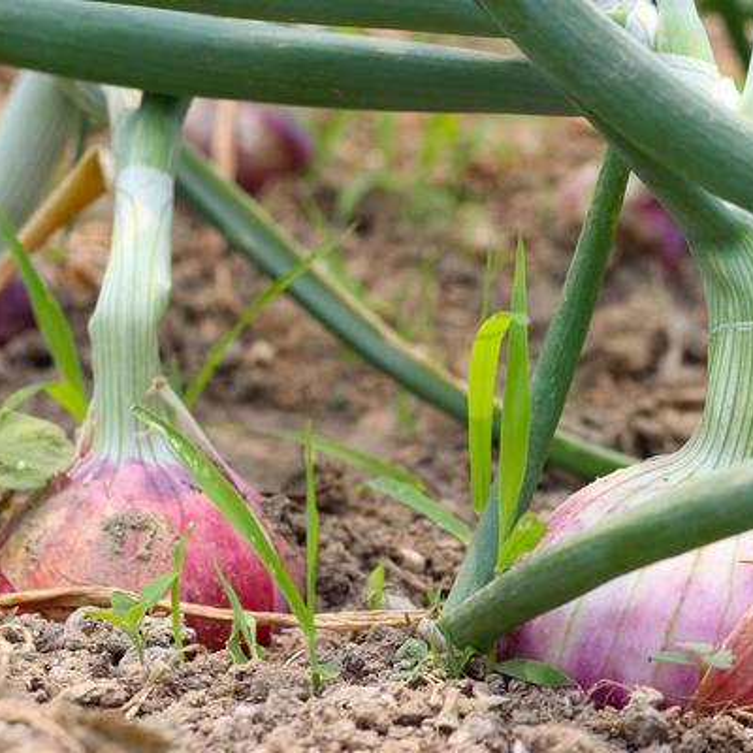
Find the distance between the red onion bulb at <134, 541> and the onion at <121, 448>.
29 millimetres
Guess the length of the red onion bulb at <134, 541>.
67 millimetres
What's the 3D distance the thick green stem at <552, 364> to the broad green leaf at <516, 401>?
30 millimetres
